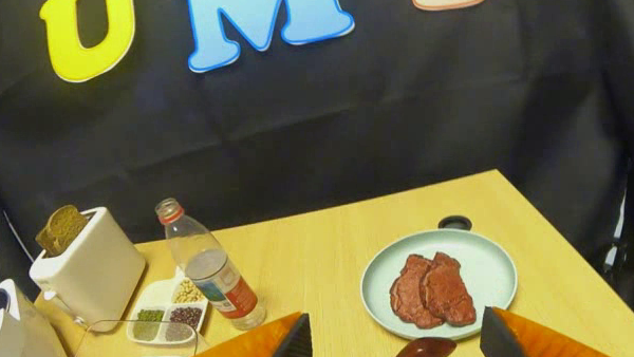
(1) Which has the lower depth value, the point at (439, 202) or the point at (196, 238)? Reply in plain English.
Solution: Looks like the point at (196, 238).
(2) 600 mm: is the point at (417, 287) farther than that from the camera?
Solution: no
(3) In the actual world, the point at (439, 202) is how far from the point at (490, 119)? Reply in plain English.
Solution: approx 278 mm
